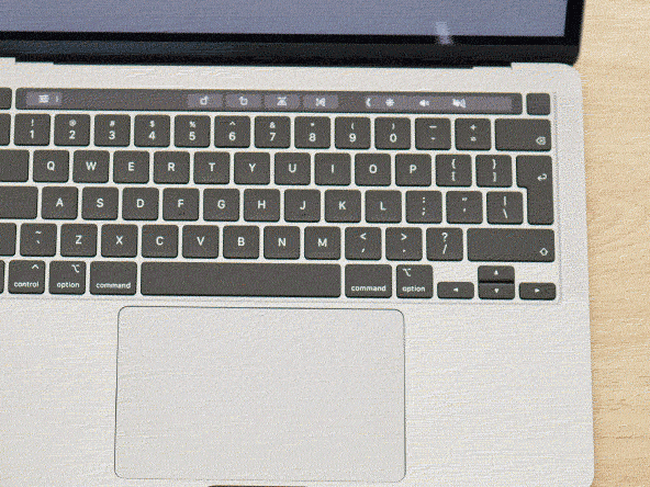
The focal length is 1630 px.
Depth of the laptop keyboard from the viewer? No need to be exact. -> 0.76 m.
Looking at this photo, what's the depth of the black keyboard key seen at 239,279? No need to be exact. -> 0.75 m.
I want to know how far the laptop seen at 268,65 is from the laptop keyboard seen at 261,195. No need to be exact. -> 0.07 m.
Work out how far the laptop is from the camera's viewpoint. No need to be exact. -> 0.78 m.
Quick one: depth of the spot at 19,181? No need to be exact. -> 0.76 m.
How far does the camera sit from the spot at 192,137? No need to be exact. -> 0.76 m.
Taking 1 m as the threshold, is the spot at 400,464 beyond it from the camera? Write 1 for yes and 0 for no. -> 0
